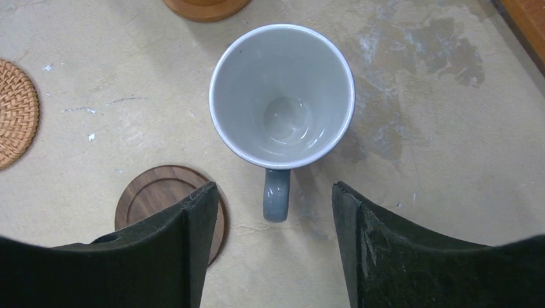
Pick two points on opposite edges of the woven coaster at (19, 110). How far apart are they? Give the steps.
Physical size ≈ 7.4 cm
Edge pixels: (19, 68), (19, 157)
Size in pixels = 157 − 68 = 89 px
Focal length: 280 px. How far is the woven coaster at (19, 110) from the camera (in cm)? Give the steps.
Depth = focal length × physical size / size in pixels = 280 × 7.4 / 89 = 23.3 cm
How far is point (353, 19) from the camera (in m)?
0.22
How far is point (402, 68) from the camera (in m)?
0.21
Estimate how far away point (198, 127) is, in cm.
22.2
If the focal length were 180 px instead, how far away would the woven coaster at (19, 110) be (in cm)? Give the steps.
Depth = focal length × physical size / size in pixels = 180 × 7.4 / 89 = 15.0 cm
